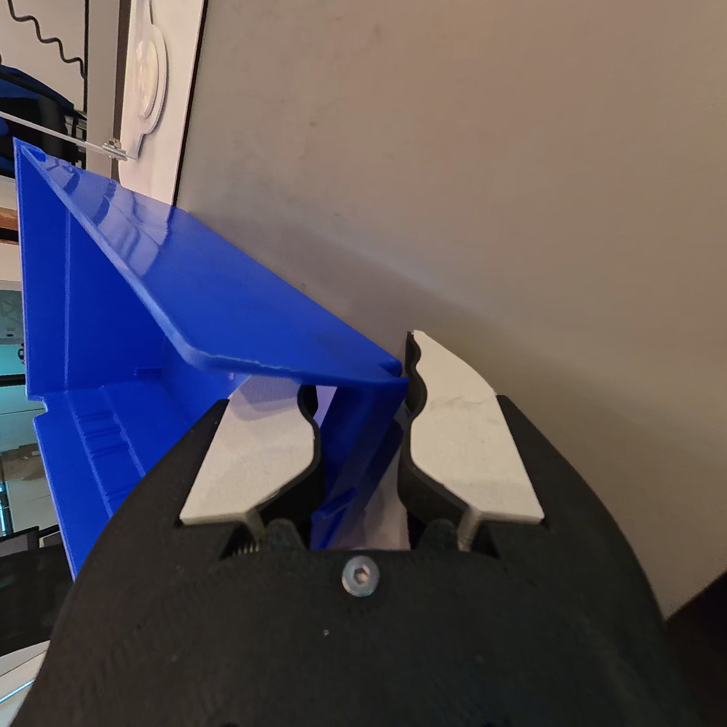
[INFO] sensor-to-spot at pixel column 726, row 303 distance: 8.4 cm
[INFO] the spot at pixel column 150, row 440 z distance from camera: 27.1 cm
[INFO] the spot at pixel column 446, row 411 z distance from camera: 8.6 cm
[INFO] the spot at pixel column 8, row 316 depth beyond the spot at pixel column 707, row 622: 431.6 cm
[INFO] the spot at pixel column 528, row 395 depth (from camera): 11.6 cm
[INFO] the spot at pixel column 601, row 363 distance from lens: 10.2 cm
